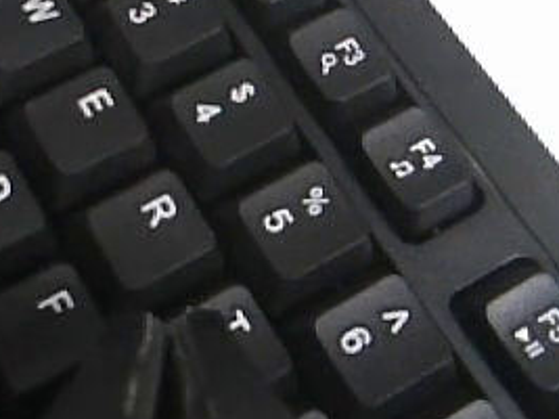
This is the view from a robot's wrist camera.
Q1. Tell me how far into the scene the spot at pixel (166, 258) sits, measured from the camera.
A. 13.9 cm
B. 25.9 cm
A1. A.

Q2. Please compute the straight-line distance between the spot at pixel (367, 239) and the spot at pixel (451, 411). (Unit: centimeters)
A2. 2.4 cm.

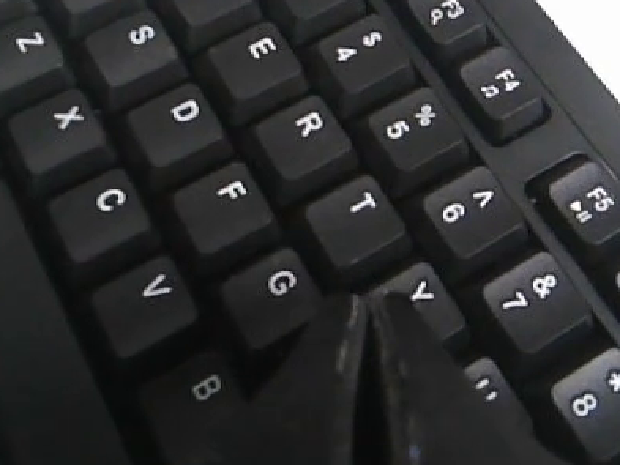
Q3. Tell me how far into the scene the spot at pixel (584, 391) sits, measured from the camera.
A. 12.5 cm
B. 24.1 cm
A3. A.

Q4. Please compute the straight-line distance between the spot at pixel (160, 240) and the spot at pixel (180, 338). (Unit: centimeters)
A4. 1.8 cm.

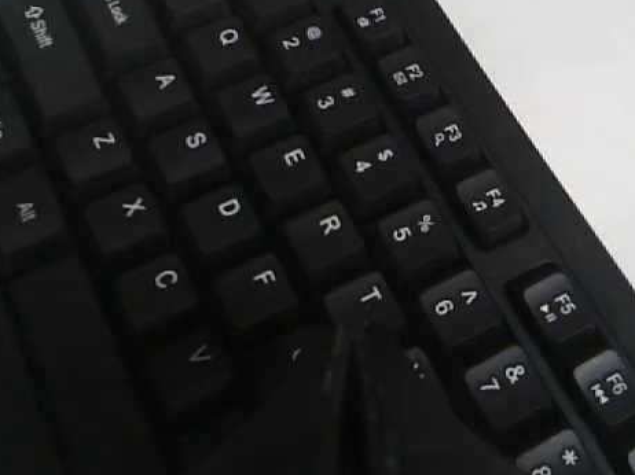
Q5. Tell me how far into the scene the spot at pixel (336, 59) sits, measured from the camera.
A. 29.1 cm
B. 16.7 cm
C. 9.6 cm
D. 50.6 cm
A5. B.

Q6. Please compute the straight-line distance between the spot at pixel (6, 157) and the spot at pixel (626, 122).
A. 16.0 cm
B. 33.1 cm
A6. A.

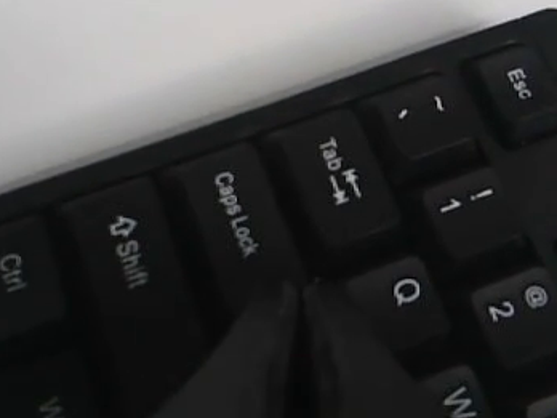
Q7. Tell me how far into the scene the spot at pixel (404, 69) sits, measured from the camera.
A. 9.5 cm
B. 14.8 cm
A7. B.

Q8. Please compute the straight-line distance between the spot at pixel (404, 69) and the spot at pixel (82, 293).
A. 5.0 cm
B. 7.1 cm
A8. B.

